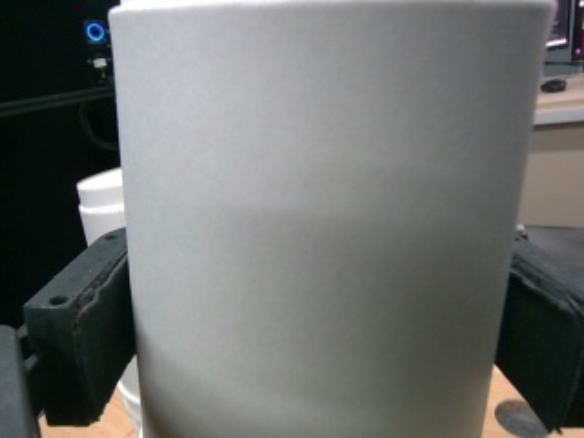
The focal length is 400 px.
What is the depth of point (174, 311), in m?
0.064
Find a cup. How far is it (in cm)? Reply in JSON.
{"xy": [323, 219], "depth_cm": 5.3}
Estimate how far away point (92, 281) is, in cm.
7.1
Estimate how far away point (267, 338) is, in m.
0.059
